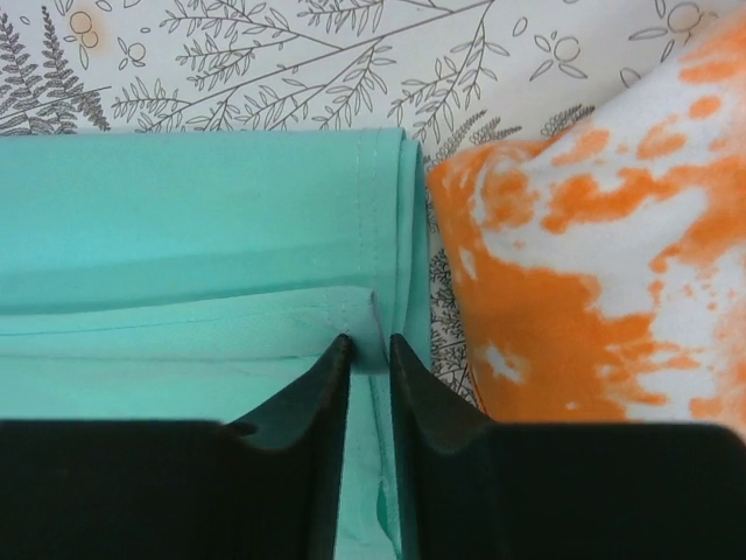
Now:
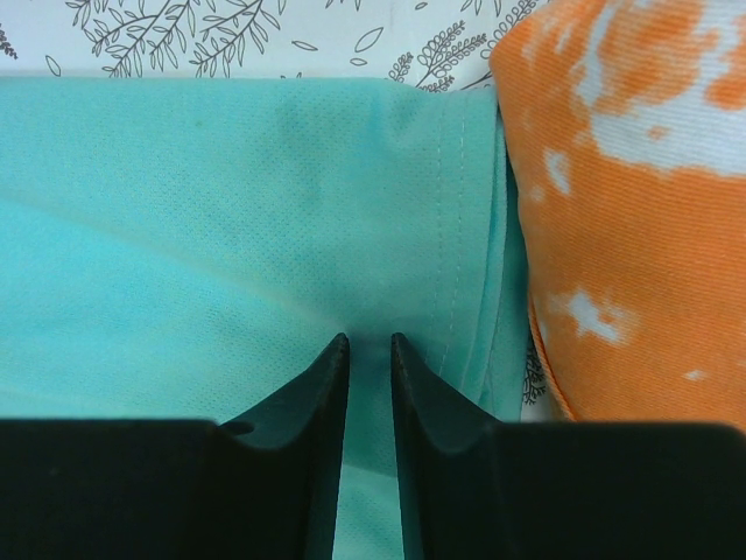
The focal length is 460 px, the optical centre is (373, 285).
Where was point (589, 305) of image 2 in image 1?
[498, 354]
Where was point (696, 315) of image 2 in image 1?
[563, 363]
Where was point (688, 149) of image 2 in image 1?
[537, 256]
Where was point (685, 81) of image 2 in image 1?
[528, 216]
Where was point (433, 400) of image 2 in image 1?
on the gripper
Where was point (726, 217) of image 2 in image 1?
[568, 298]
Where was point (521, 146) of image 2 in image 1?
[448, 242]
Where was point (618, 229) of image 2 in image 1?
[506, 303]
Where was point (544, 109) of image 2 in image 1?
[457, 222]
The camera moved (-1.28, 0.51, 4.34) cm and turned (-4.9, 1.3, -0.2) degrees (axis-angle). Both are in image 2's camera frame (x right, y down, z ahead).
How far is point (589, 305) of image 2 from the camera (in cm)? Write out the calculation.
In image 1: (498, 354)
Lens distortion: small
With the camera's turn undone = (498, 354) rotated by (4.9, -1.3, 0.2) degrees = (486, 314)
Shift in x = 486 − 589 = -103 px
Pixels from centre = 486 − 373 = 113 px
Depth = (focal length × move right − pixels from centre × move ahead) / shift = (460 × (-1.28) − 113 × 4.34) / (-103) = (-588.8 − 490.42) / (-103) = -1079.22 / (-103) = 10.5 cm
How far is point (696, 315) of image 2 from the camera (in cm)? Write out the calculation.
In image 1: (563, 363)
Lens distortion: small
With the camera's turn undone = (563, 363) rotated by (4.9, -1.3, 0.2) degrees = (549, 323)
Shift in x = 549 − 696 = -147 px
Pixels from centre = 549 − 373 = 176 px
Depth = (focal length × move right − pixels from centre × move ahead) / shift = (460 × (-1.28) − 176 × 4.34) / (-147) = (-588.8 − 763.84) / (-147) = -1352.64 / (-147) = 9.2 cm
